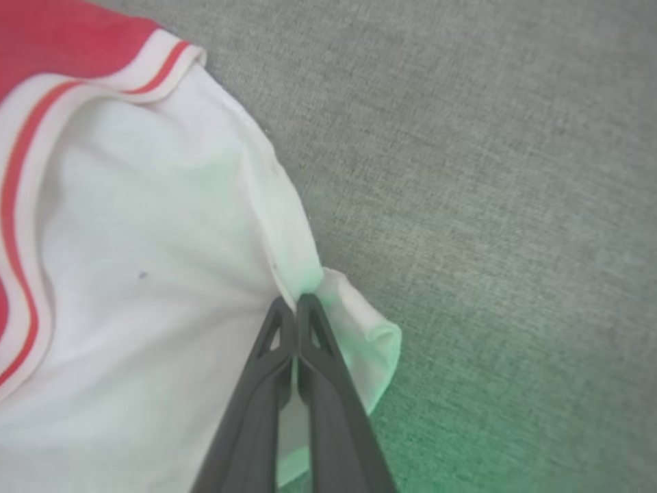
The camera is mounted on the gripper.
Relative to the camera, the white sleeve at pixel [157, 239] sits at a depth of 10.3 cm.
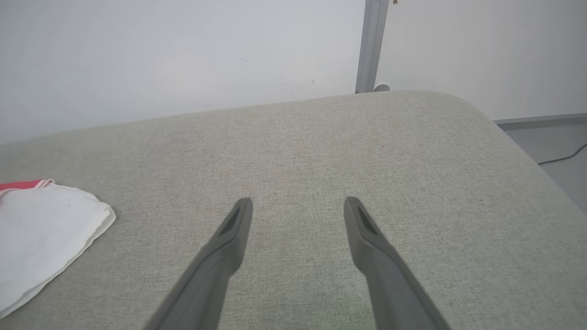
Relative to the camera, the grey post at pixel [372, 46] sits at a depth of 51.0 cm.
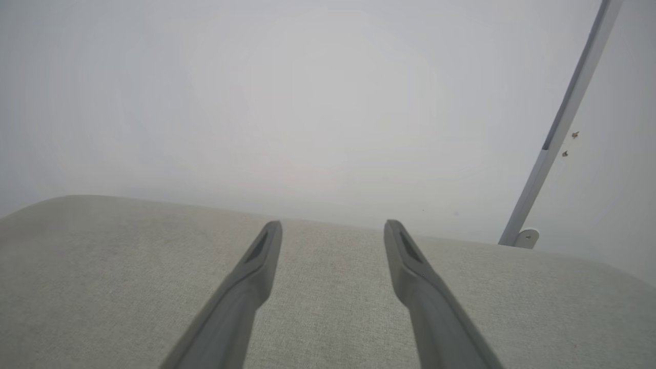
Relative to the camera, the point at [366, 95] sits at a depth of 43.8 cm.
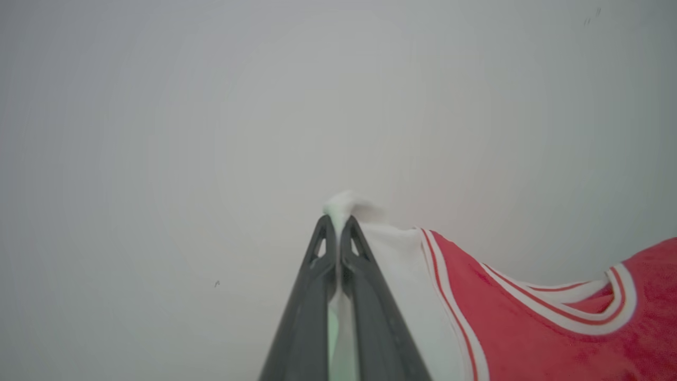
Relative to the camera, the point at [398, 99] sits at a depth of 37.1 cm.
